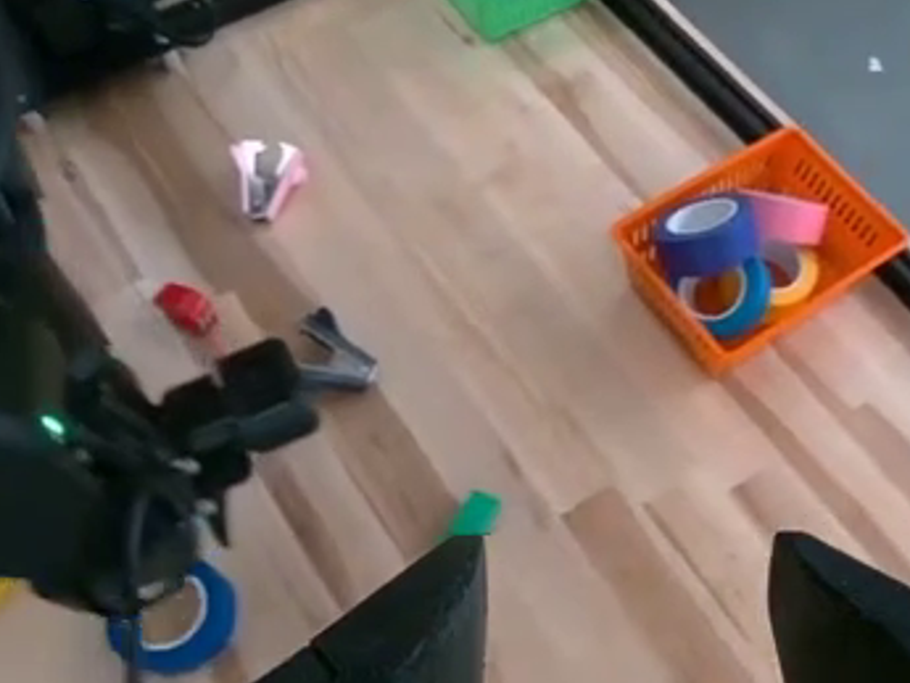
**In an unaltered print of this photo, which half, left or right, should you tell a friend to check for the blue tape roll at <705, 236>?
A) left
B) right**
B

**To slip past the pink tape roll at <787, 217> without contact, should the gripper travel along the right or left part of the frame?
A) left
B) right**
A

